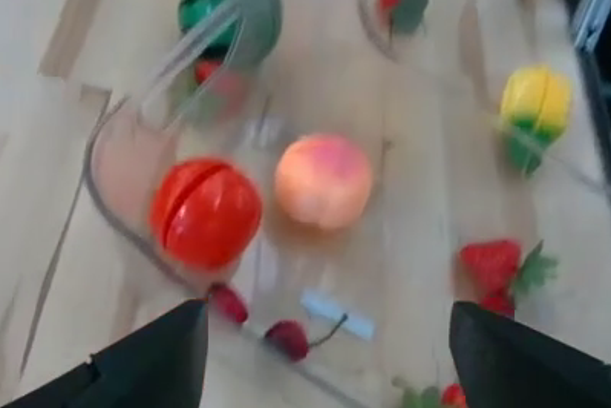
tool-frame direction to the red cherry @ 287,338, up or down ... down
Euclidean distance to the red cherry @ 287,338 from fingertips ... 13.5 centimeters
